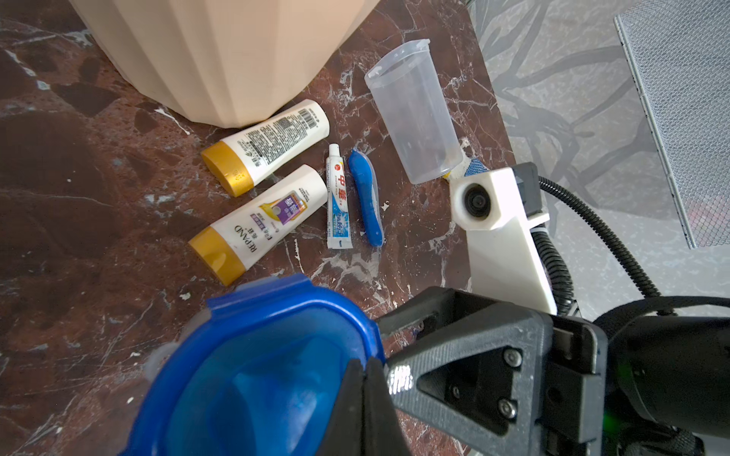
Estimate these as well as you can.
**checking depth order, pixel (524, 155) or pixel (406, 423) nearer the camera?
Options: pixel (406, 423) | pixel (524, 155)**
pixel (406, 423)

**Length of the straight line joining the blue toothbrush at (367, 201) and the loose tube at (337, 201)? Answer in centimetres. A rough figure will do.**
4 centimetres

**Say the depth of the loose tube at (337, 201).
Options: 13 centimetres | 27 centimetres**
27 centimetres

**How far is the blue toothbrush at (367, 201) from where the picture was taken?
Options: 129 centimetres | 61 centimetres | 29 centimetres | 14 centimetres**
29 centimetres

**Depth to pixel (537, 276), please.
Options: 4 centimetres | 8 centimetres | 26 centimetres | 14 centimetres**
14 centimetres

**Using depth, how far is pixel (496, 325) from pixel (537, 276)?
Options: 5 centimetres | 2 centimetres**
5 centimetres

